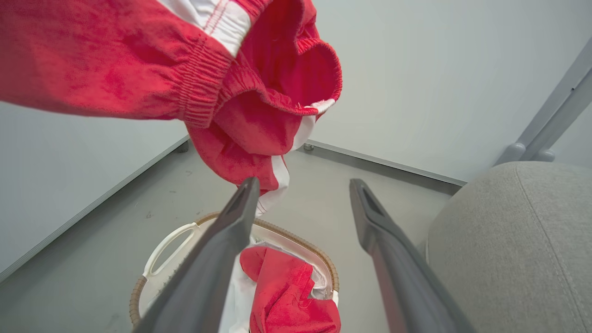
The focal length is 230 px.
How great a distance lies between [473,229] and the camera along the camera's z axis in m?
0.32

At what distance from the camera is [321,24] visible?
55.1cm

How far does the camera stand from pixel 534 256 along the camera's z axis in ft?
0.75

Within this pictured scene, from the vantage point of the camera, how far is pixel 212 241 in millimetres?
72

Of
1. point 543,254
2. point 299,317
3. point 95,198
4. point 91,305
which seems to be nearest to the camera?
point 543,254

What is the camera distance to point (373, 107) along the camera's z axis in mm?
626

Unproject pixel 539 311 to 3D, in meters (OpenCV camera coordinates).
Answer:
(0.228, 0.136, 0.196)

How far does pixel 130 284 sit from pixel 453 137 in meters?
0.85

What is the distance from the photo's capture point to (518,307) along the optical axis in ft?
0.70

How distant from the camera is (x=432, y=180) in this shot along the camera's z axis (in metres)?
0.76

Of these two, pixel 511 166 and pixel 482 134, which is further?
pixel 482 134

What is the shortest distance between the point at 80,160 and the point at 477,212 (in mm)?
771

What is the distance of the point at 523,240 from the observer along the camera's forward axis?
248 mm

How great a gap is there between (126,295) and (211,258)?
22.69 inches

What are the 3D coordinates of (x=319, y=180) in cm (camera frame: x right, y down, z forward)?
(7.9, 4.4, 74.3)

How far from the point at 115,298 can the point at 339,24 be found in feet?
2.59

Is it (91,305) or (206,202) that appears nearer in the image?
(91,305)

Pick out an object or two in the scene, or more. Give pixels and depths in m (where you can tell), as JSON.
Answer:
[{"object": "shorts", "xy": [231, 92]}, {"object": "basket", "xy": [301, 240], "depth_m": 0.414}]
